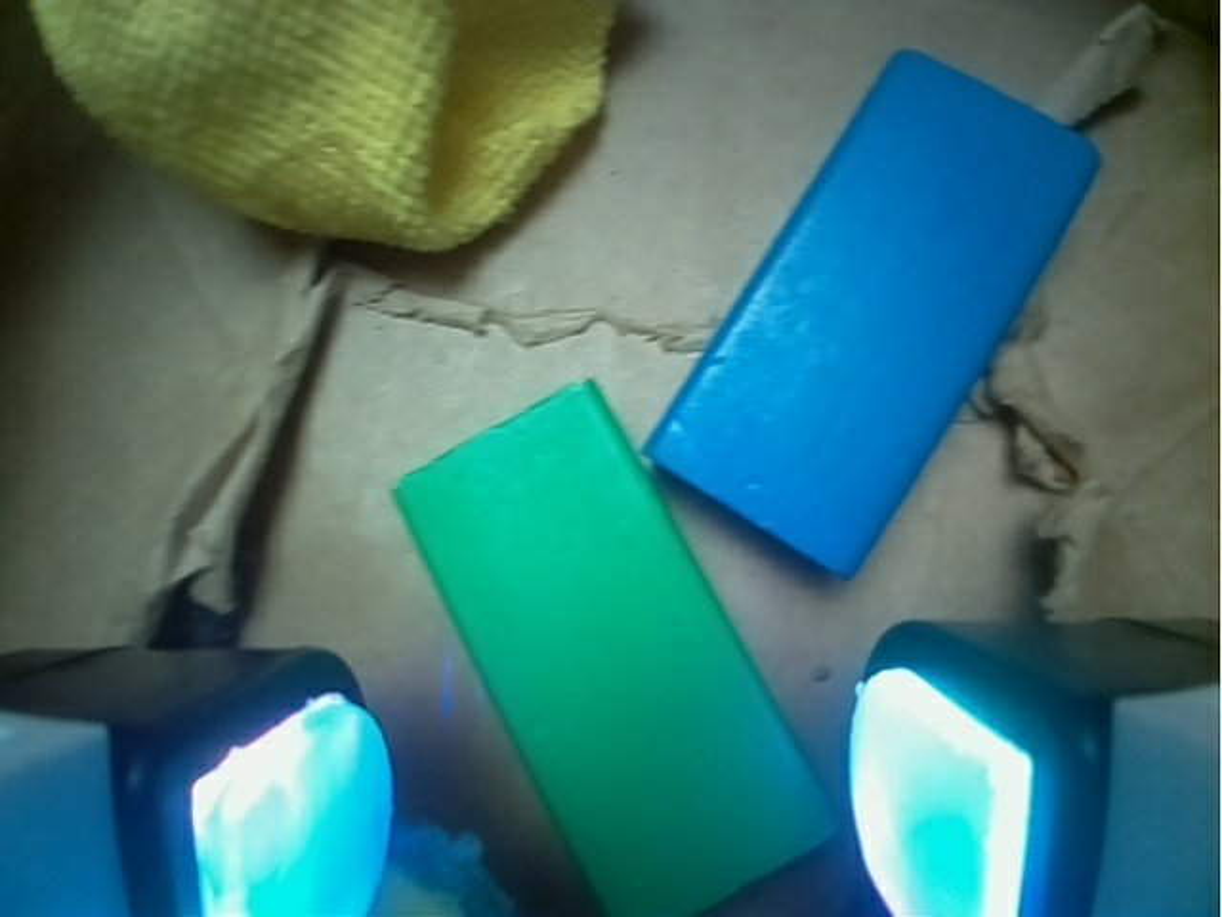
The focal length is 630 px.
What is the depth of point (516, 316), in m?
0.10
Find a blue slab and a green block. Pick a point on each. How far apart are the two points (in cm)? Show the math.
Blue slab: pixel (881, 304), depth: about 7.3 cm
Green block: pixel (680, 791), depth: about 7.0 cm
Difference across the image: about 6.1 cm
Depth difference = 7.3 - 7.0 = 0.3 cm
Straight-line distance = sqrt(difference across the image^2 + depth difference^2) = sqrt(6.1^2 + 0.3^2) = 6.1 cm
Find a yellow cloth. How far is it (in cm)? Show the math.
Position in the image: (396, 123)
Opposite edges: (104, 125), (579, 125)
Size in the image = 579 - 104 = 475 px
Actual size: about 6.4 cm
Depth = focal length * actual size / size in the image = 630 * 6.4 / 475 = 8.5 cm
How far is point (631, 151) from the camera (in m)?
0.10
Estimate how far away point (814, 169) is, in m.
0.09
